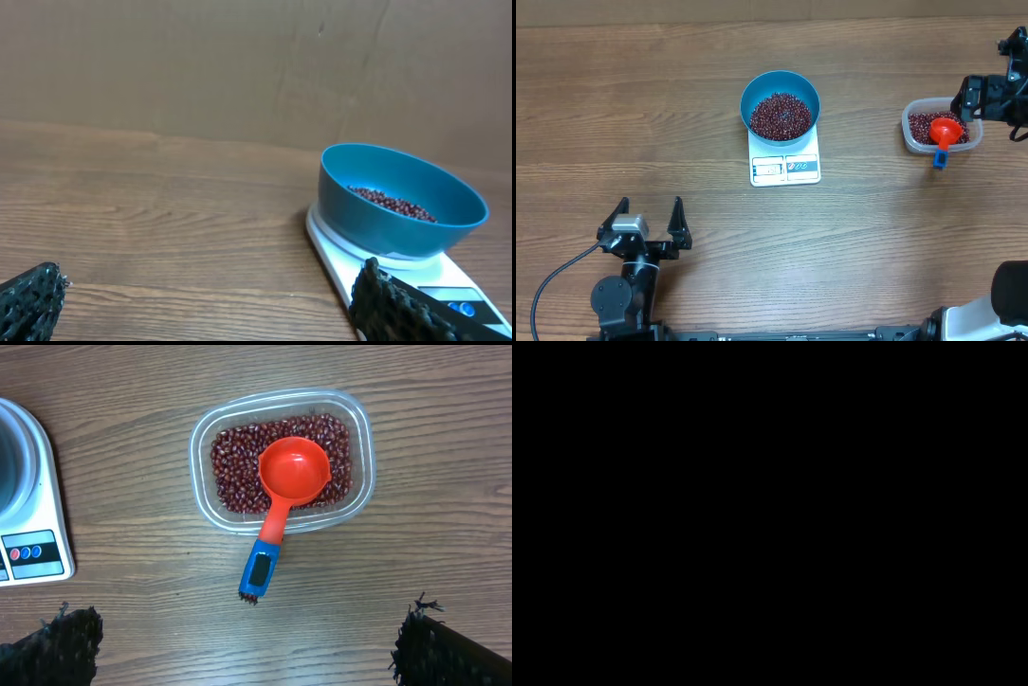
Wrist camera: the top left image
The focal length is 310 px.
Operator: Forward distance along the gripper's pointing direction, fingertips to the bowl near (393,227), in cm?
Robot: The bowl near (393,227) is 16.2 centimeters ahead.
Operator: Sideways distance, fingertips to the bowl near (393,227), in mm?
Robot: Estimate: 167 millimeters right.
